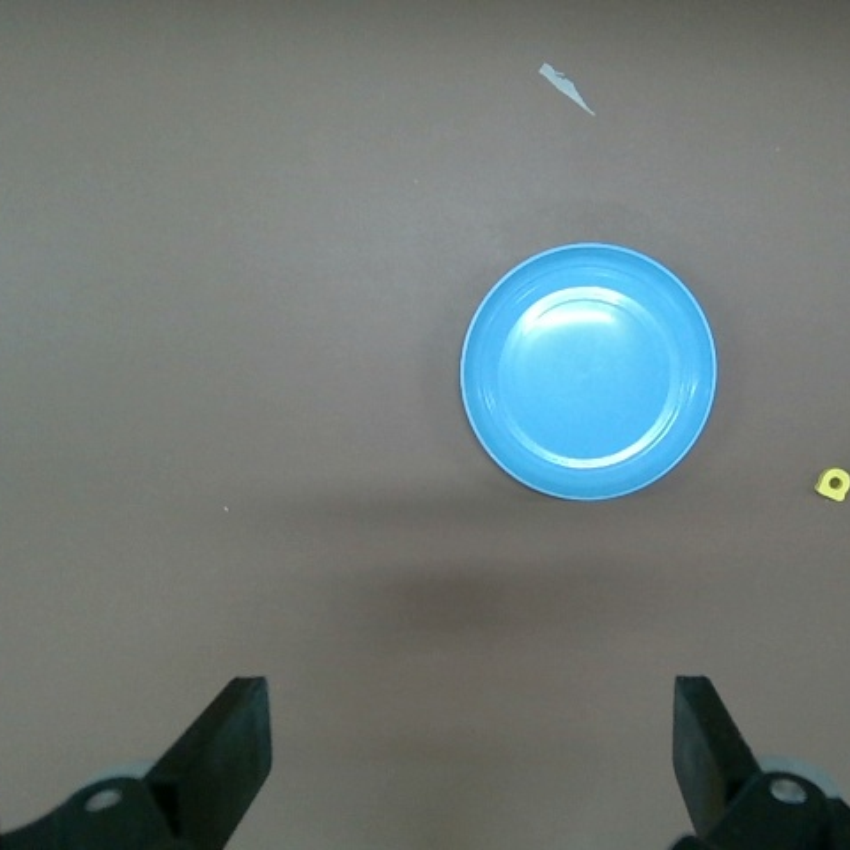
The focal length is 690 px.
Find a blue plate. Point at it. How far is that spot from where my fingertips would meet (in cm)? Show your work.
Where the fingertips would meet: pixel (474, 692), depth ≈ 16.4 cm
Blue plate: pixel (588, 362), depth ≈ 54.4 cm
Forward = object depth - fingertip depth = 54.4 - 16.4 = 38.0 cm
Right of the fingertips ≈ 6.7 cm
Down from the fingertips ≈ -11.8 cm
Straight-line distance = √(forward² + right² + down²) = √(38.0² + 6.7² + (-11.8)²) = 40.4 cm
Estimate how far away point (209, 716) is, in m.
0.130
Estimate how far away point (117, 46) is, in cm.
51.3
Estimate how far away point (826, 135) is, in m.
0.539
